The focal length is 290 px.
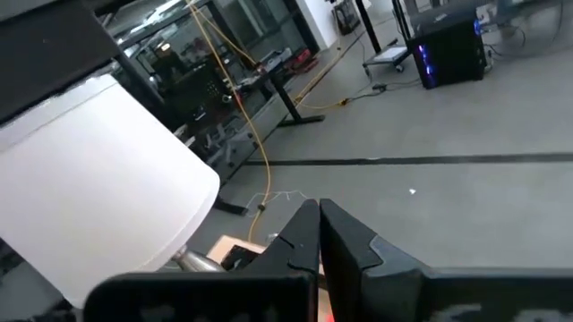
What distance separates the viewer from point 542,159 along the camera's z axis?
153.7cm

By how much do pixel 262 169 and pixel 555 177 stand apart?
2447 mm

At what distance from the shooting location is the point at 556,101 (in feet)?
5.874

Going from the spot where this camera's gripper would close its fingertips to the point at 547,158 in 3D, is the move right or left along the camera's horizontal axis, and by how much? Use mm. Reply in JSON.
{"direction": "right", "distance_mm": 1329}

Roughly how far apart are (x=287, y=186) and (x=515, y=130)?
5.722ft

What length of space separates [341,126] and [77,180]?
9.388ft

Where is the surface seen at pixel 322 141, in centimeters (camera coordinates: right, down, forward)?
(30.1, -20.0, 301.2)

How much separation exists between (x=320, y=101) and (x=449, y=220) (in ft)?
8.705

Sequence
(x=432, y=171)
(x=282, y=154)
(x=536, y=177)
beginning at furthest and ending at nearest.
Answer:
1. (x=282, y=154)
2. (x=432, y=171)
3. (x=536, y=177)

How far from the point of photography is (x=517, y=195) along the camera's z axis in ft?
4.777

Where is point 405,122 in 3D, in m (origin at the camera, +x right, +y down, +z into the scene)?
(0.953, -0.326, 2.492)

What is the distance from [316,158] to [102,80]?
248.2cm

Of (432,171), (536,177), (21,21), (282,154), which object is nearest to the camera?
(21,21)

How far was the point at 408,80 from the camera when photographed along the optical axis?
9.998ft

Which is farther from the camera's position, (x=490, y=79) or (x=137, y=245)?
(x=490, y=79)

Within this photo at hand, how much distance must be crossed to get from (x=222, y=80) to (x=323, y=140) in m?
1.168

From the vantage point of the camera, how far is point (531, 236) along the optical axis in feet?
4.180

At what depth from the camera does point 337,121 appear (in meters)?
3.222

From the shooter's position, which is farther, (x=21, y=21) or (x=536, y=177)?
(x=536, y=177)

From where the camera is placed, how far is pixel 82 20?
0.365m

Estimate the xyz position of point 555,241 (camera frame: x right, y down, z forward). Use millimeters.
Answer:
(1096, 335, 1211)

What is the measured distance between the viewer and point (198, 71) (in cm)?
235.3

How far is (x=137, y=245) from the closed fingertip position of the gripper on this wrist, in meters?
0.321

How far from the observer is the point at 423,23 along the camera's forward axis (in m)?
2.591

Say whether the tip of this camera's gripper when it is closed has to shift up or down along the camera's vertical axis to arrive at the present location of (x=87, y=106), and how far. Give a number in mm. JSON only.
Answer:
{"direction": "up", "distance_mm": 83}

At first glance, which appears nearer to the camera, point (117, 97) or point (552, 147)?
point (117, 97)

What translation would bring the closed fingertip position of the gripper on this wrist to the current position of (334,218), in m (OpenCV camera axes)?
(0.001, -0.002, -0.023)
